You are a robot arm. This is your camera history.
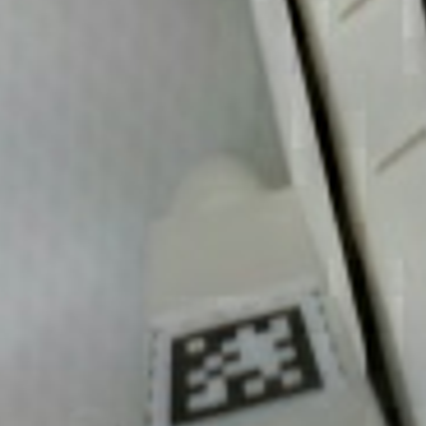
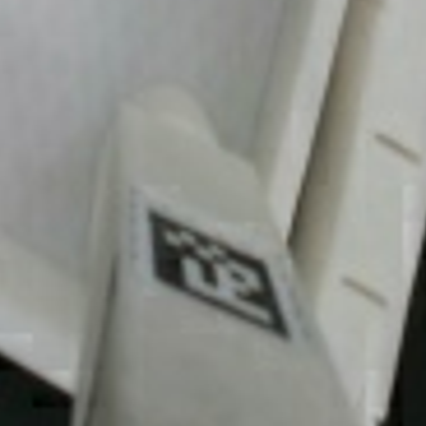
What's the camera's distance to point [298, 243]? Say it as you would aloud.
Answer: One hundred sixty-eight millimetres.
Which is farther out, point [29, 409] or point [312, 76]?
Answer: Point [29, 409].
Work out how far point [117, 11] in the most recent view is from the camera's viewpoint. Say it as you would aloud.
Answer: One hundred seventy-eight millimetres.
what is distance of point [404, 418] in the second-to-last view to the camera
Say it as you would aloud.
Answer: One hundred sixty-four millimetres.
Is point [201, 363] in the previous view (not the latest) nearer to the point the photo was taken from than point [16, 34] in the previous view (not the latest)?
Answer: Yep.
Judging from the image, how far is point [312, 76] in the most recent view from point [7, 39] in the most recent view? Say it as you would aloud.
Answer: Seventy-four millimetres.
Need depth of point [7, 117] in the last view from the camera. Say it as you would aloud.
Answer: One hundred seventy-nine millimetres.
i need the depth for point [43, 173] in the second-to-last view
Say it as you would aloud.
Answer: One hundred seventy-three millimetres.
